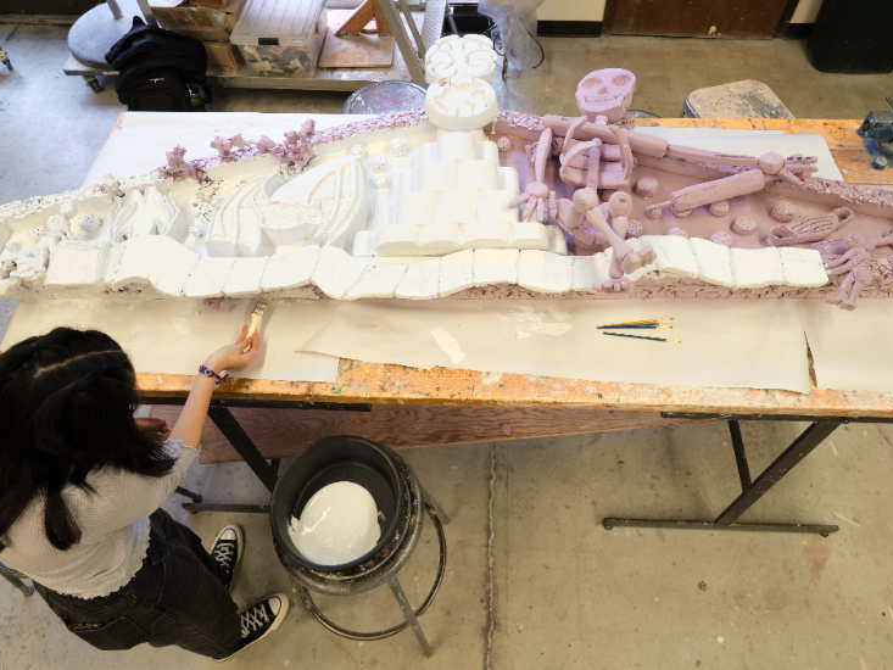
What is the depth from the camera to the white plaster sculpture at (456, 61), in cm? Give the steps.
Opposite edges: (424, 59), (497, 57)
Actual size across the line of sight ~ 27.8 cm
Size in the image = sqrt((497 - 424)**2 + (59 - 57)**2) = 73 px
Focal length ~ 600 px
Distance from the camera = focal length * actual size / size in the image = 600 * 27.8 / 73 = 228.5 cm
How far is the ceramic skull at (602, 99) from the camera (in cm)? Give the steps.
Opposite edges: (575, 95), (633, 95)
Actual size across the line of sight ~ 20.5 cm
Size in the image = 633 - 575 = 58 px
Distance from the camera = focal length * actual size / size in the image = 600 * 20.5 / 58 = 212.1 cm
